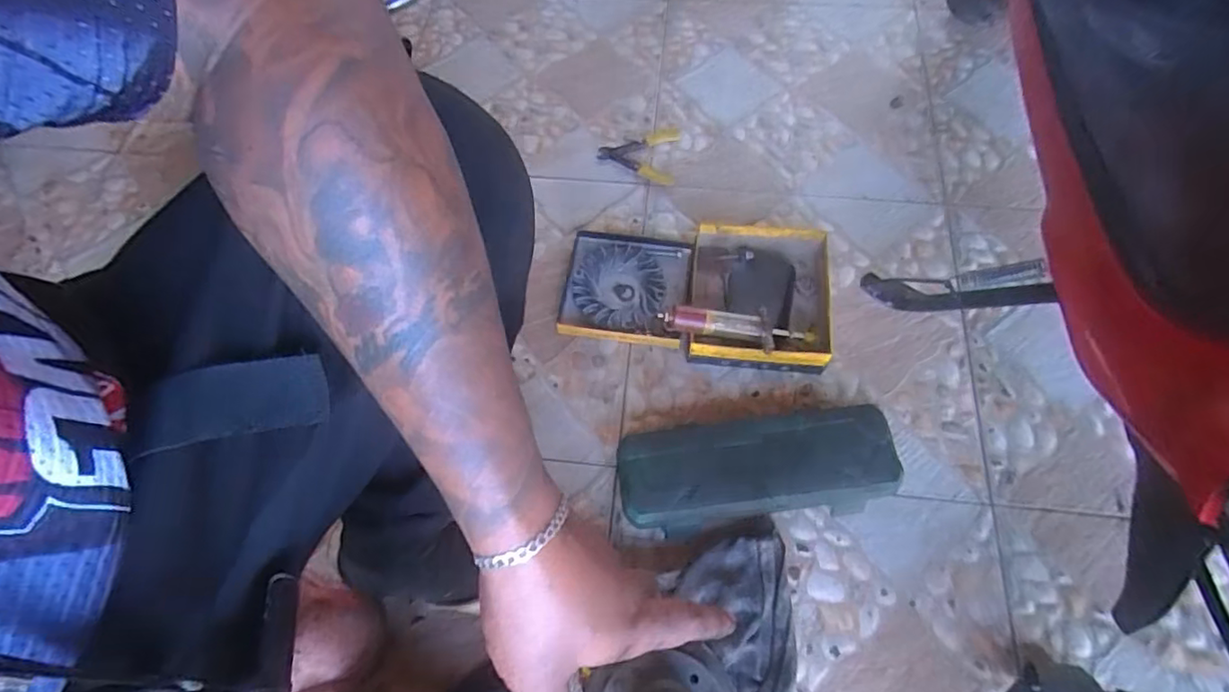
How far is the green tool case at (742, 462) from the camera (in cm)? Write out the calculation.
Opposite edges: (618, 487), (897, 451)
Actual span across the view ≈ 29.8 cm
Span in the image = √((897 - 618)² + (487 - 451)²) = 281 px
Focal length ≈ 600 px
Depth = focal length × actual span / span in the image = 600 × 29.8 / 281 = 63.6 cm
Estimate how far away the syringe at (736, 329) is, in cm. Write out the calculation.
Opposite edges: (667, 311), (812, 342)
Actual span across the view ≈ 16.7 cm
Span in the image = √((812 - 667)² + (342 - 311)²) = 148 px
Depth = focal length × actual span / span in the image = 600 × 16.7 / 148 = 67.7 cm
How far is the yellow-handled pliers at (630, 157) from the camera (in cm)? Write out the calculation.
Opposite edges: (597, 158), (680, 133)
Actual span across the view ≈ 12.6 cm
Span in the image = √((680 - 597)² + (158 - 133)²) = 87 px
Depth = focal length × actual span / span in the image = 600 × 12.6 / 87 = 86.9 cm
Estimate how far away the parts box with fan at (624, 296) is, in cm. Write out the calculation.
Opposite edges: (565, 280), (687, 297)
Actual span across the view ≈ 15.6 cm
Span in the image = √((687 - 565)² + (297 - 280)²) = 123 px
Depth = focal length × actual span / span in the image = 600 × 15.6 / 123 = 76.1 cm
